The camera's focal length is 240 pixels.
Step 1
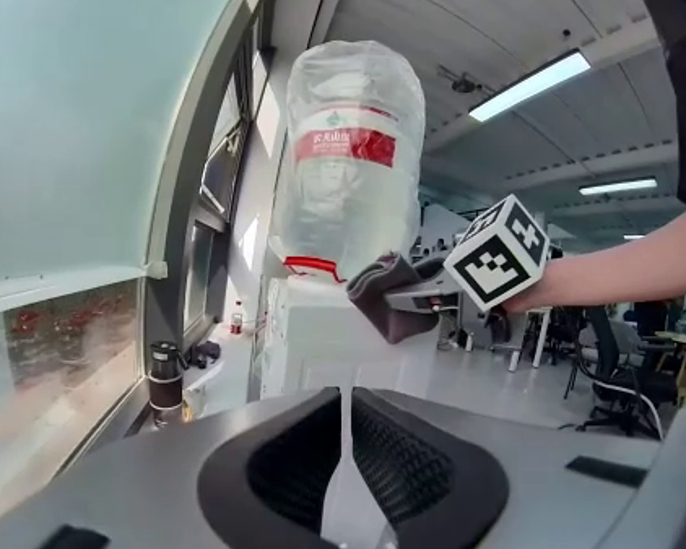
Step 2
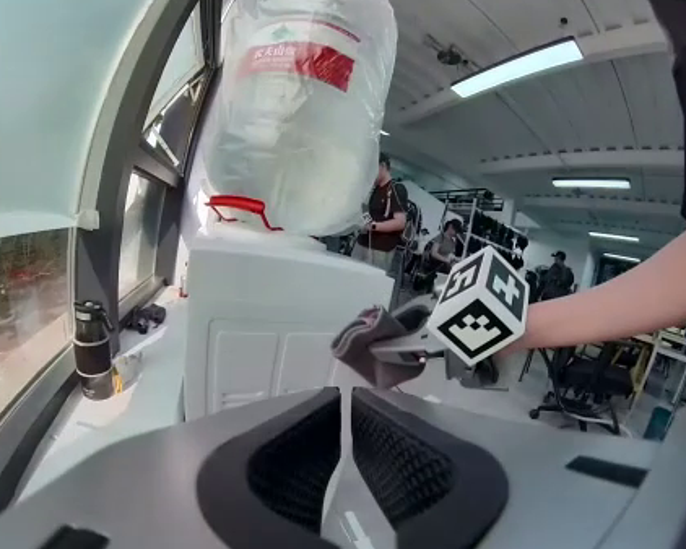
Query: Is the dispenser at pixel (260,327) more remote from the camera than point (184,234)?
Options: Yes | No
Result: No
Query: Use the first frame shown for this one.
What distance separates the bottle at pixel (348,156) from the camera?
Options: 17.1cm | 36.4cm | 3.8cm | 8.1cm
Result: 36.4cm
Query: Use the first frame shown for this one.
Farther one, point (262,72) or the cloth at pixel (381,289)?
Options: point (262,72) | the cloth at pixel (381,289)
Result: point (262,72)
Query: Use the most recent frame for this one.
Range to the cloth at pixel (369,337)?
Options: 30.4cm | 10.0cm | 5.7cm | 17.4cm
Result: 30.4cm
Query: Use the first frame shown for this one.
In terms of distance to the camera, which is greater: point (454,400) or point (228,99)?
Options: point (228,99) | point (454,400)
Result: point (454,400)
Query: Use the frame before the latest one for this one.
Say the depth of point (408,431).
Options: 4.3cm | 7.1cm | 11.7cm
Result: 7.1cm
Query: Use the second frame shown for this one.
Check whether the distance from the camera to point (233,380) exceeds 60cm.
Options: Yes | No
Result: No
